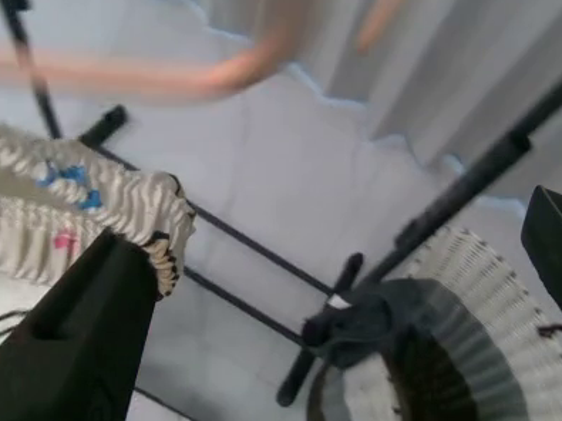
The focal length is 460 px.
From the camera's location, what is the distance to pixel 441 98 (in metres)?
1.193

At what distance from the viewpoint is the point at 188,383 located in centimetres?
97.7

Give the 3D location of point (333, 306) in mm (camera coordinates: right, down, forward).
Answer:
(77, 140, 663)

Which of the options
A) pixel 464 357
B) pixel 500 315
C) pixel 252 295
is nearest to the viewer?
pixel 500 315

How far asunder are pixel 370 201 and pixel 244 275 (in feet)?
1.390

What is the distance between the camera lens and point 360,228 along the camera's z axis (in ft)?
4.056

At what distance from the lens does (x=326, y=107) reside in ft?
4.575

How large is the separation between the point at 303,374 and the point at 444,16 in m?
0.859

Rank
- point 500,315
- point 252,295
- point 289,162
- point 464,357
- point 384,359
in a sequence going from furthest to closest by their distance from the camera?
point 289,162 → point 252,295 → point 464,357 → point 500,315 → point 384,359

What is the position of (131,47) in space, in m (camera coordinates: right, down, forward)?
(-0.423, -0.465, 1.346)

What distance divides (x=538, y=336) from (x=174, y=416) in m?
0.581

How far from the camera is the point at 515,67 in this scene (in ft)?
3.241

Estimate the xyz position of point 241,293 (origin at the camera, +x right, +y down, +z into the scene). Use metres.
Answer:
(-0.091, 0.194, 1.082)

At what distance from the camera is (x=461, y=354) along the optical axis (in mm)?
891

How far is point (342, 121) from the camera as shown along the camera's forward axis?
4.538 feet

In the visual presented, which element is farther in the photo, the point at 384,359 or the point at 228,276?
the point at 228,276

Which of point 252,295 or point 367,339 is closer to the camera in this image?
point 367,339

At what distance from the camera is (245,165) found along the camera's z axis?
1.248 metres

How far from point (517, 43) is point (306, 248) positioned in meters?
0.678

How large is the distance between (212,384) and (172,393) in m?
0.082

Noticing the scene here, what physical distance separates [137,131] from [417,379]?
36.27 inches

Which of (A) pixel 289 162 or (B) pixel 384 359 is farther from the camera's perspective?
(A) pixel 289 162

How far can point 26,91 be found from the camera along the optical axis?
1.205 m
